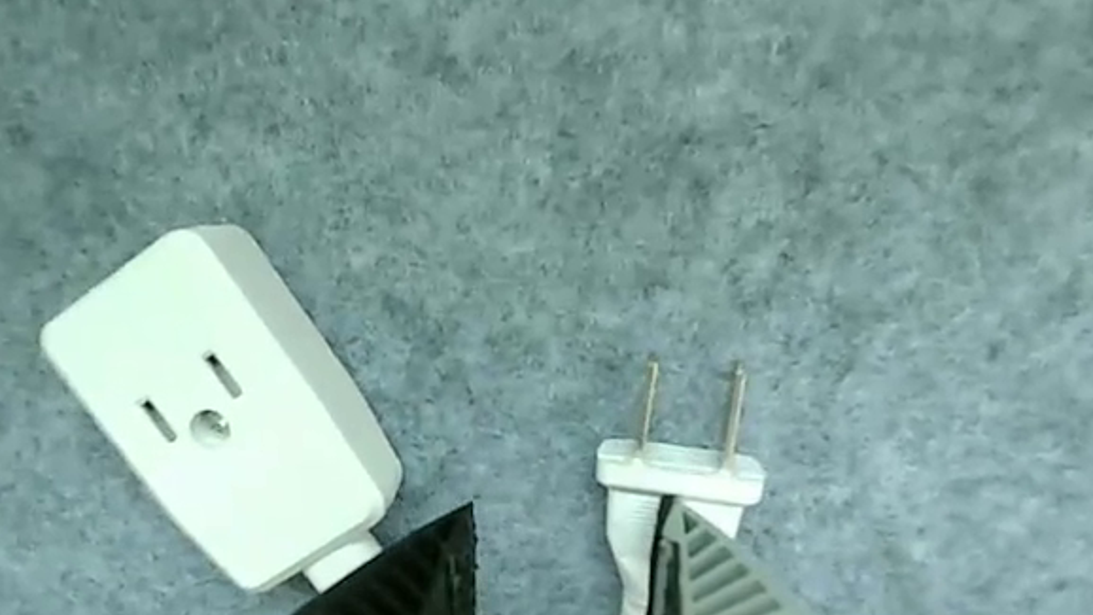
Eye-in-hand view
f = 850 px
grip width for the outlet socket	3.3 cm.
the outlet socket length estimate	5.0 cm.
